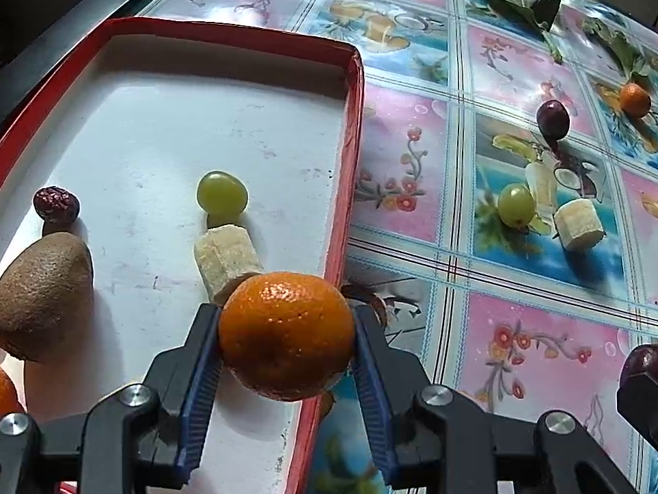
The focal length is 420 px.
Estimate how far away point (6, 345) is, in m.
0.138
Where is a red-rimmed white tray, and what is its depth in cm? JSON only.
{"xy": [152, 103], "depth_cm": 27.1}
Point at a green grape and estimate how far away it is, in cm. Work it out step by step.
Location: (221, 193)
Opposite edges: (203, 176), (240, 213)
Apparent size = √((240 - 203)² + (213 - 176)²) = 52 px
True size ≈ 2.6 cm
Distance = focal length × true size / apparent size = 420 × 2.6 / 52 = 21.0 cm
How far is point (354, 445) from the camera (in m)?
0.160
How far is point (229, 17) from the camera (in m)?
0.349
